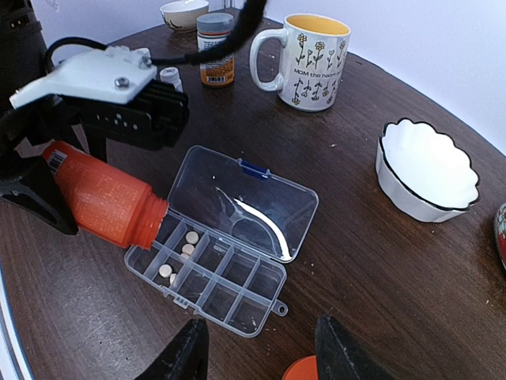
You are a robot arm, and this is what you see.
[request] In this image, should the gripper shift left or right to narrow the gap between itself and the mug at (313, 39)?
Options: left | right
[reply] right
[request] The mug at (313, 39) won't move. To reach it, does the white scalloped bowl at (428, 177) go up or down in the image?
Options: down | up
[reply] up
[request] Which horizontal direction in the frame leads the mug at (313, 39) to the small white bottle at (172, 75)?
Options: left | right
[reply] left
